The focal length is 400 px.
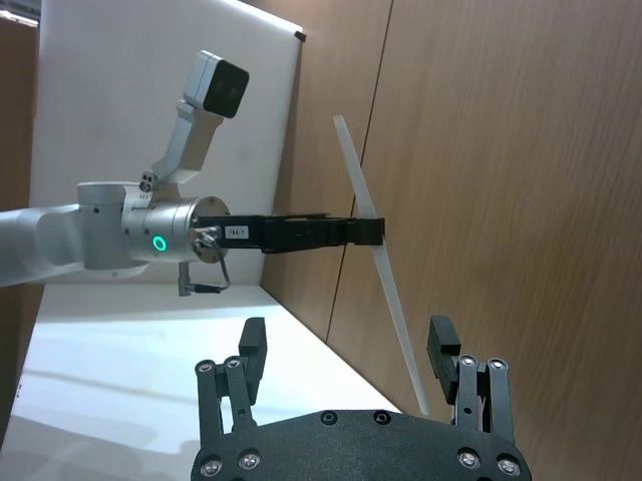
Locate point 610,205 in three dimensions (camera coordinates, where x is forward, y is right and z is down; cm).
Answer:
(39.0, 28.7, -3.5)

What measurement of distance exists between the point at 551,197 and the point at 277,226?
345mm

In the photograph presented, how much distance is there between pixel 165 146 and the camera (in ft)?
2.888

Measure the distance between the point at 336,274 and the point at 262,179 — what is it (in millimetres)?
366

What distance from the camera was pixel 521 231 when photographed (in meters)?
0.469

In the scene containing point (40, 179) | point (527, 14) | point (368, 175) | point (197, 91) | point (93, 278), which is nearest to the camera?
point (197, 91)

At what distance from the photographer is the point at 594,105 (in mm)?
407

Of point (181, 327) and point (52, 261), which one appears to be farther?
point (181, 327)

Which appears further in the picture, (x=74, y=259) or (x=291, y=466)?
(x=74, y=259)

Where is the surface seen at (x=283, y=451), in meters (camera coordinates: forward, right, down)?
(0.105, -0.011, 0.057)

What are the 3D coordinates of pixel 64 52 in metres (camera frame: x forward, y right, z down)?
(0.746, -0.494, -0.360)

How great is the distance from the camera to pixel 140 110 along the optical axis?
0.836 metres

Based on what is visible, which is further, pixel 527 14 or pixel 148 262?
pixel 527 14

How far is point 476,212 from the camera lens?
523mm

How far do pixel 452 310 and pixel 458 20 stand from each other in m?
0.416

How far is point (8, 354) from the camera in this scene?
2.729ft

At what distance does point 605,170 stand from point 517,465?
39.8cm

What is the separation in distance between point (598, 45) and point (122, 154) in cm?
84.0

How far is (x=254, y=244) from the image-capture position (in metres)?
0.283

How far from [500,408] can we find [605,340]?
0.341 m

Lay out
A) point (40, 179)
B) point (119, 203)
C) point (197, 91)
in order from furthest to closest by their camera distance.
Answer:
point (40, 179), point (119, 203), point (197, 91)

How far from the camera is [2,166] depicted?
2.514 ft

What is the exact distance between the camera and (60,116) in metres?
0.771
